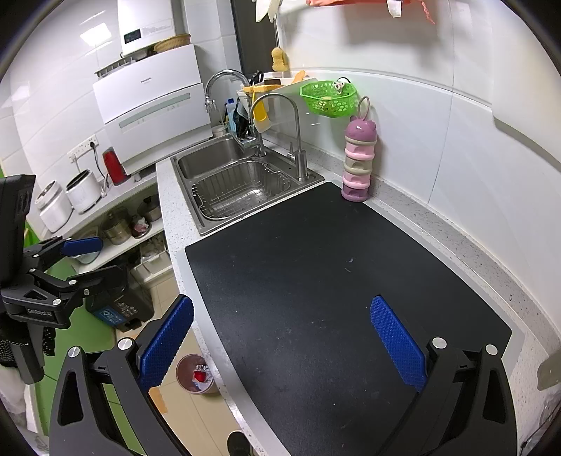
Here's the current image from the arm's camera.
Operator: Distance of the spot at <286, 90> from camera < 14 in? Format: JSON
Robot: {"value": false}
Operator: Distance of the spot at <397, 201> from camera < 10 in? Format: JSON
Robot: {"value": false}
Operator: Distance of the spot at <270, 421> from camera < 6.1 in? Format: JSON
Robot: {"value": false}
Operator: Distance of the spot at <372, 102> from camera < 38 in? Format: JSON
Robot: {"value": true}
